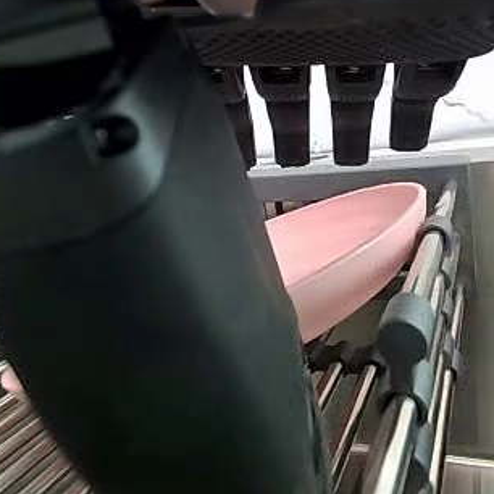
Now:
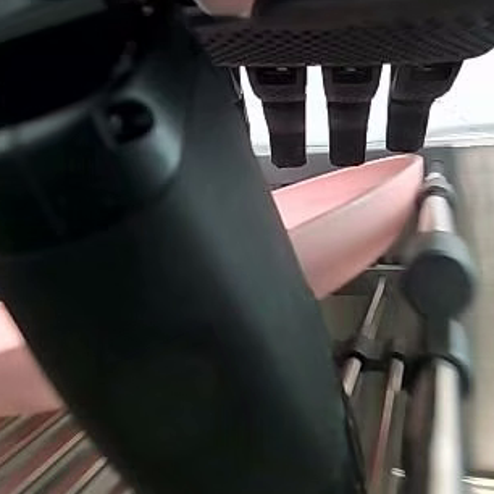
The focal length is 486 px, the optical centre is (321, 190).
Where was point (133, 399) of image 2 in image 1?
on the gripper
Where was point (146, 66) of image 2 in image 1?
on the gripper
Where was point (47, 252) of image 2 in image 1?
on the gripper
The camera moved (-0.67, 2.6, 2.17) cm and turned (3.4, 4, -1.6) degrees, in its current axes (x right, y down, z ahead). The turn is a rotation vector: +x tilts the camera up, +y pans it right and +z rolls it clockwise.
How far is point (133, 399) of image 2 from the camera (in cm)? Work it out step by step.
Same point in image 1: it moves with the camera, so can't triangulate
Depth ~ 5.8 cm
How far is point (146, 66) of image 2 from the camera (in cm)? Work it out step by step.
Same point in image 1: it moves with the camera, so can't triangulate
Depth ~ 5.2 cm
